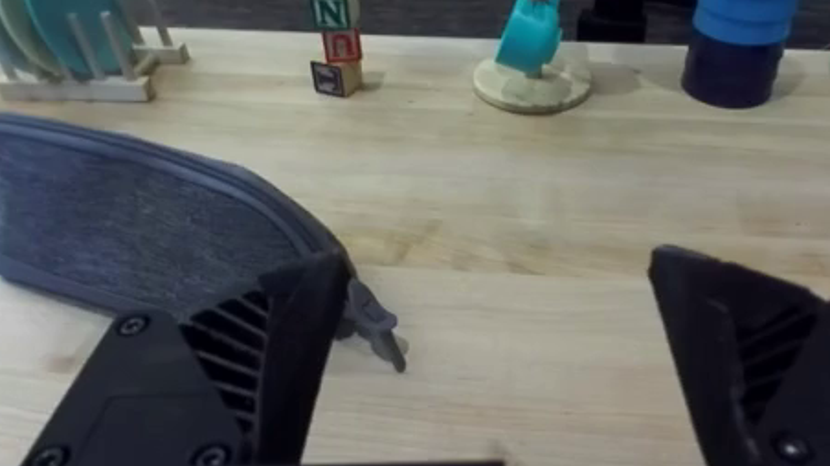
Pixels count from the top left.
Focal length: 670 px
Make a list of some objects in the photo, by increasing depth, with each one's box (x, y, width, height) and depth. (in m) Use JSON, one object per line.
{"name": "wooden letter block", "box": [321, 29, 41, 33], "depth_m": 0.535}
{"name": "wooden letter block", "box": [312, 61, 50, 36], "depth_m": 0.552}

